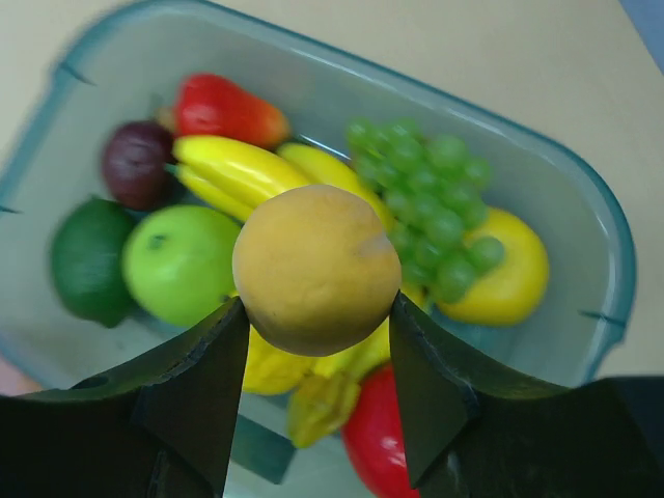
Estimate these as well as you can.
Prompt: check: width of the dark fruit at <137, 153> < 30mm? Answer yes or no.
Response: No.

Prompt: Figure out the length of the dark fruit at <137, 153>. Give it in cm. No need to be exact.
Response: 6cm.

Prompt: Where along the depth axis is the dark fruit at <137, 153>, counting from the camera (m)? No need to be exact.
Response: 0.28m.

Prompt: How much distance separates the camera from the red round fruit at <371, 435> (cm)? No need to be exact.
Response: 22cm.

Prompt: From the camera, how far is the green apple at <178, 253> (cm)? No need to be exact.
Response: 24cm.

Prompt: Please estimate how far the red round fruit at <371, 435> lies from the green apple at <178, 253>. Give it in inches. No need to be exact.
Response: 6in.

